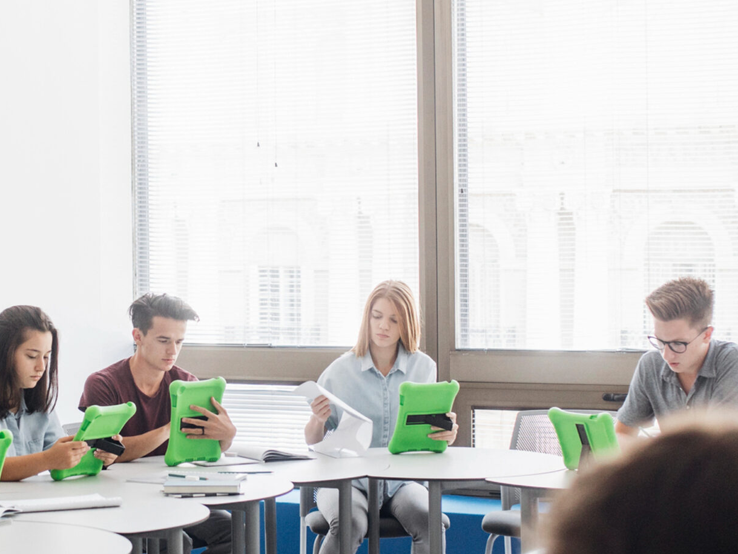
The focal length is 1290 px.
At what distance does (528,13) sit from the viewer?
5.63 meters

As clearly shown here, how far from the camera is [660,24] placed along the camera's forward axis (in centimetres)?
543

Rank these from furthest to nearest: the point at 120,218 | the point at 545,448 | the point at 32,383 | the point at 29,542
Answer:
the point at 120,218 > the point at 545,448 > the point at 32,383 > the point at 29,542

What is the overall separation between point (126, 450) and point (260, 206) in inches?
82.0

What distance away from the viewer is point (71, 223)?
19.3ft

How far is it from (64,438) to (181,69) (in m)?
2.73

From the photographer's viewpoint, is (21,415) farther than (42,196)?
No

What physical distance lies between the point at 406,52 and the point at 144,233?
1.59 m

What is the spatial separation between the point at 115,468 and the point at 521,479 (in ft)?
4.19

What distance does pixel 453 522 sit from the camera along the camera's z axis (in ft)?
17.4

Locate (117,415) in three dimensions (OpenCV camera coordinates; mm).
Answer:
(-751, 411, 3827)

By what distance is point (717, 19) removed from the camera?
536 cm

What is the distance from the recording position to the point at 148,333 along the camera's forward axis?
437 centimetres

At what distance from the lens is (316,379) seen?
19.2 ft

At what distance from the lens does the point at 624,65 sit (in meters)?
5.49

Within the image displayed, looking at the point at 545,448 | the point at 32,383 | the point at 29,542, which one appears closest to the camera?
the point at 29,542

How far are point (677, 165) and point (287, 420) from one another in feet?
6.93

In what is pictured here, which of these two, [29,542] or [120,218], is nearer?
[29,542]

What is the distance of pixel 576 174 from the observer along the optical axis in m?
5.56

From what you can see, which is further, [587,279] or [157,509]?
[587,279]

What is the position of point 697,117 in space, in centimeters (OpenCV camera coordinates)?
(136, -66, 539)

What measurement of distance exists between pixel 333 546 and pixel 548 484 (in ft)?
3.55

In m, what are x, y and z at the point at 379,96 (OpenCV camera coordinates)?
(0.05, -0.82, 5.88)
